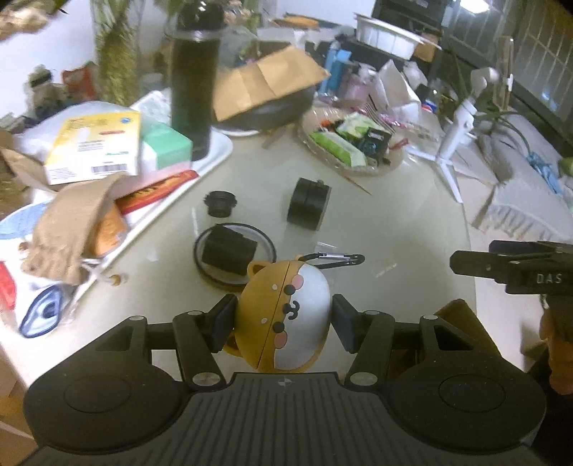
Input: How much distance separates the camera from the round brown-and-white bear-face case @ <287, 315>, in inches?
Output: Estimated at 4.6 inches.
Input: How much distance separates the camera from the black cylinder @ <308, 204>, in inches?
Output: Estimated at 11.7 inches.
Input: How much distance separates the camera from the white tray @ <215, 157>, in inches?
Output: Estimated at 14.9 inches.
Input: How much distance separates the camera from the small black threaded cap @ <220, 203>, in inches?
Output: Estimated at 11.8 inches.
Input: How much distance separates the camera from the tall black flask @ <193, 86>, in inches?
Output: Estimated at 11.7 inches.
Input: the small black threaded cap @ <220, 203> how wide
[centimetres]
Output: About 3.7 centimetres.
